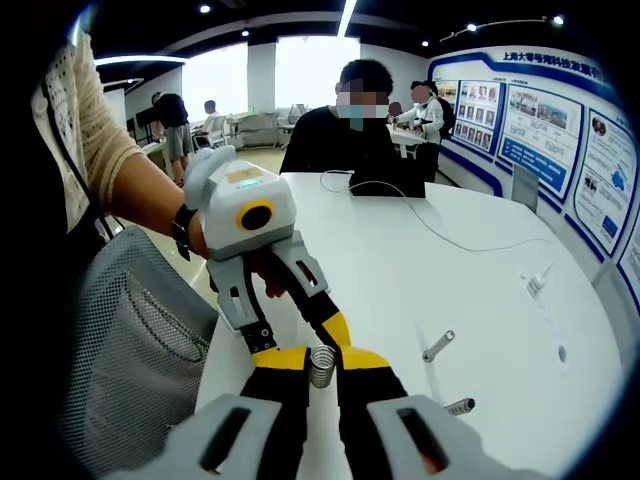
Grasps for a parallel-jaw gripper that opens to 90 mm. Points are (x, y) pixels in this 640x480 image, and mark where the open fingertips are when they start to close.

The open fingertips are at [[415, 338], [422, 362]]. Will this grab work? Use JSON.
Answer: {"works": false, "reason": "misses"}

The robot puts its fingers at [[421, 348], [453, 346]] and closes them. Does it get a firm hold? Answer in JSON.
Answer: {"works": true}

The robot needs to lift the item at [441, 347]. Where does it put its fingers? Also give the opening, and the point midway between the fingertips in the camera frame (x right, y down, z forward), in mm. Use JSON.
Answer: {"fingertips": [[428, 337], [447, 357]], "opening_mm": 34, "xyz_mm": [129, 113, 195]}

